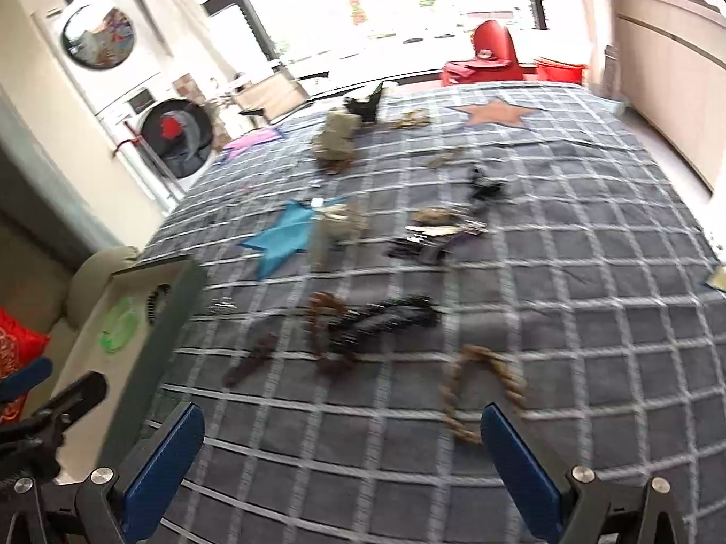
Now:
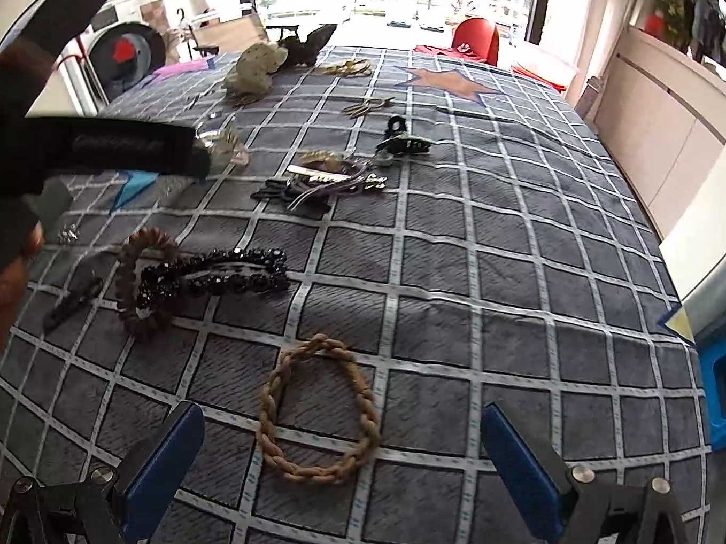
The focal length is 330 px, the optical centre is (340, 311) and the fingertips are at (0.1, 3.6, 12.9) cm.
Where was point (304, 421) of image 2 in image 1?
[473, 404]
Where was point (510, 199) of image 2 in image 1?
[574, 215]
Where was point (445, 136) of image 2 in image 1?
[511, 171]
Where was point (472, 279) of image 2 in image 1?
[561, 287]
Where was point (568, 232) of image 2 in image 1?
[620, 232]
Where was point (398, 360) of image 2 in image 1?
[523, 352]
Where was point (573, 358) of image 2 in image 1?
[640, 328]
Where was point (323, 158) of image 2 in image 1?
[434, 215]
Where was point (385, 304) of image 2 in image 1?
[507, 318]
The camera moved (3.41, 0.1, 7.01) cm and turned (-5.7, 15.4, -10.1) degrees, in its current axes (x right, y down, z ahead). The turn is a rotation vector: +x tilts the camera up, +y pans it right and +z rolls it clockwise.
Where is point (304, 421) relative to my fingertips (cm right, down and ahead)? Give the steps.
Match in image 1: (473, 404)
Lens distortion: too large to triangulate
Estimated depth ≈ 12.8 cm
Right of the camera = (x − centre x) × depth / focal length = (304 − 340) × 12.8 / 330 = -1.4 cm
Down from the camera = (y − centre y) × depth / focal length = (421 − 311) × 12.8 / 330 = 4.3 cm
From the fingertips = (right, down, depth) − fingertips = (-1.4, 4.3, 12.8) − (0.1, 3.6, 12.9) = (-1.5, 0.7, -0.1) cm
Would the fingertips close on that exact spot? yes
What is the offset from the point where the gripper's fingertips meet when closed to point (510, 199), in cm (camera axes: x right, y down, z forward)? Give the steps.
Match in image 1: (574, 215)
Lens distortion: too large to triangulate
Estimated depth ≈ 19.9 cm
Right of the camera ≈ 11.9 cm
Down from the camera ≈ -7.9 cm
From the fingertips = (right, down, depth) − fingertips = (11.9, -7.9, 19.9) − (0.1, 3.6, 12.9) = (11.8, -11.5, 7.0) cm
Would the fingertips close on that exact spot? no
